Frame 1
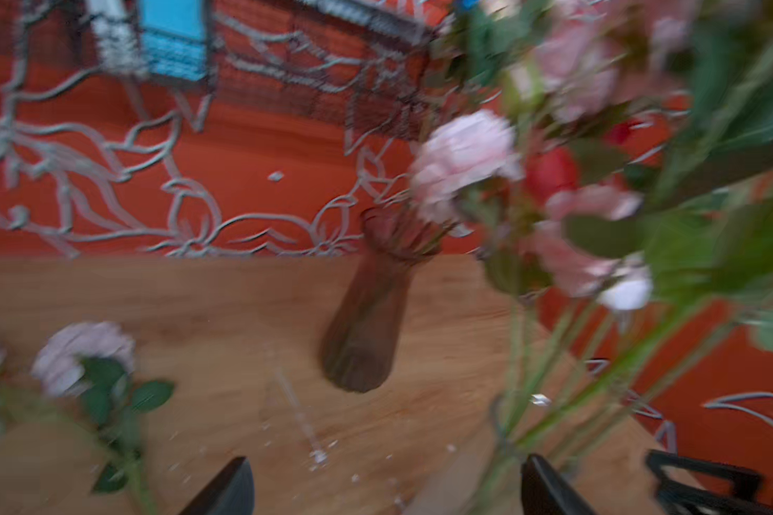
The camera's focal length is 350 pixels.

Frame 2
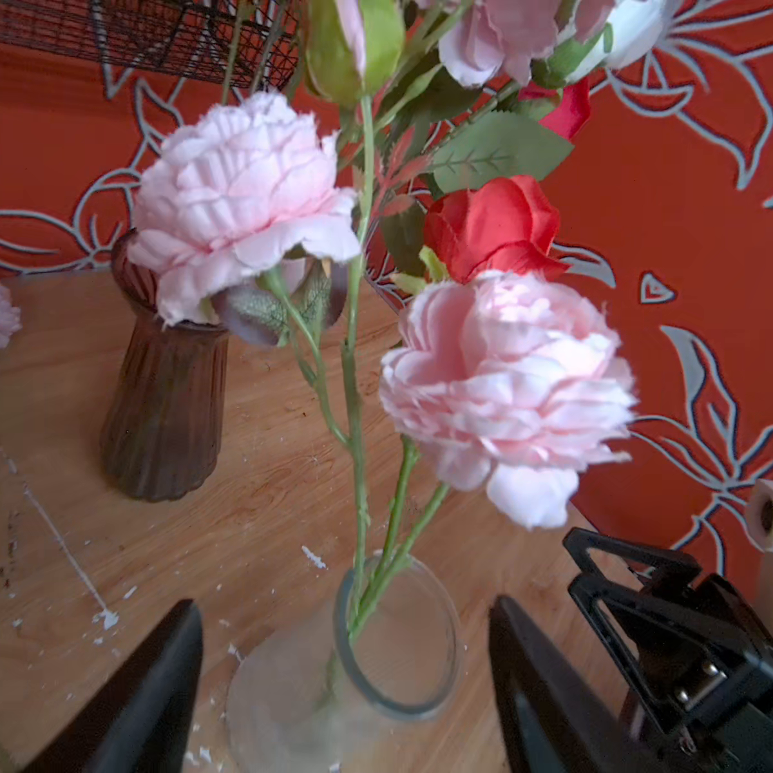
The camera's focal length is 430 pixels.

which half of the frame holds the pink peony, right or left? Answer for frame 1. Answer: left
